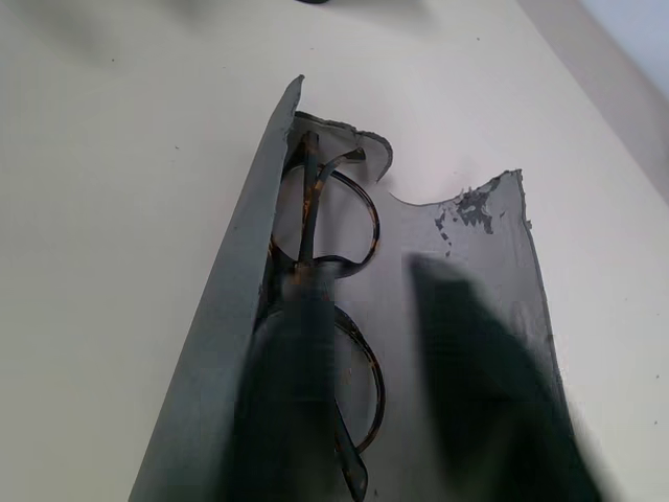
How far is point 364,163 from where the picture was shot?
0.16 m

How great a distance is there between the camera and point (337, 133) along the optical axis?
0.472 ft

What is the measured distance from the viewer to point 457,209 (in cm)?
16.7

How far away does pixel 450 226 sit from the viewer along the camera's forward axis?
163 millimetres

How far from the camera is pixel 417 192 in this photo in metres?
0.21

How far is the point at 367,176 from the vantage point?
166 millimetres

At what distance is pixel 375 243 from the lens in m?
0.15
